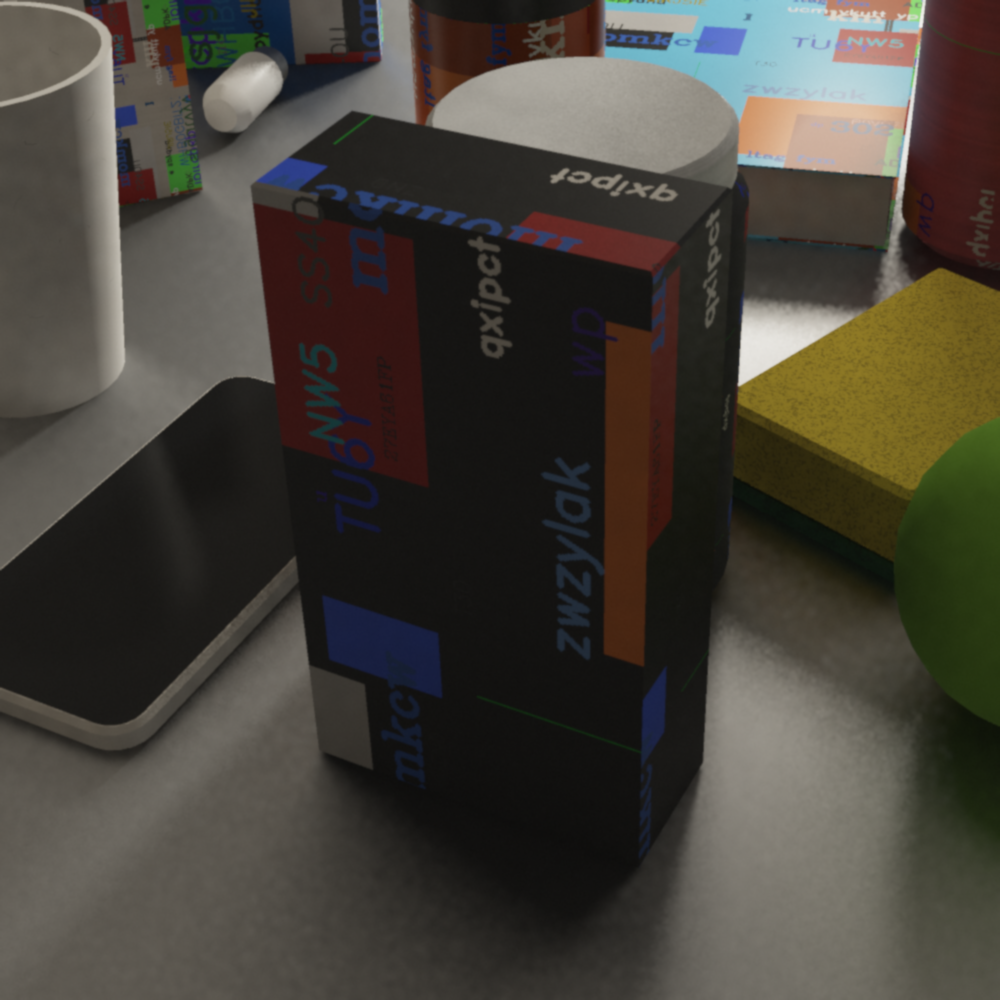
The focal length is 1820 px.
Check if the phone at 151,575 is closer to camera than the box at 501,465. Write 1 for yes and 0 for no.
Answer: 0
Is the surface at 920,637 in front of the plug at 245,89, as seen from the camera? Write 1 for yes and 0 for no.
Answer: 1
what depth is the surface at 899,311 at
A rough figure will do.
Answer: 22 inches from the camera.
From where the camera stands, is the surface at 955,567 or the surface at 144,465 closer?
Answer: The surface at 955,567 is nearer the lens.
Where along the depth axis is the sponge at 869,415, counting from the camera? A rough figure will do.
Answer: The depth is 20 inches.
